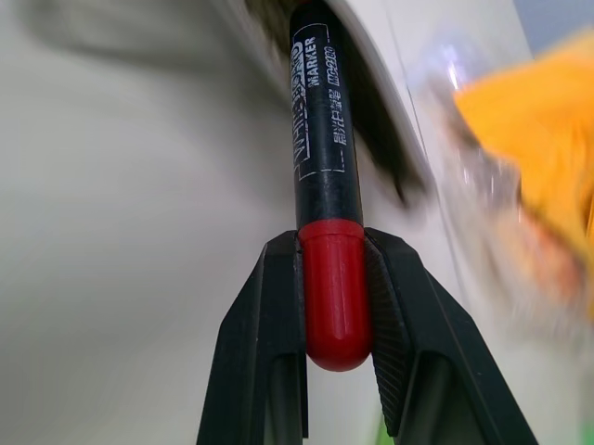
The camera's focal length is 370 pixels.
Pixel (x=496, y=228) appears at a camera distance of 289 millimeters.
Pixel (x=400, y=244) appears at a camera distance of 84 millimeters.
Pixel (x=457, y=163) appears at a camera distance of 302 millimeters.
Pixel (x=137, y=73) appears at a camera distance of 156 millimeters.
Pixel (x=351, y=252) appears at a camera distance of 84 millimeters.
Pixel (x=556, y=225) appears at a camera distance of 291 millimeters.
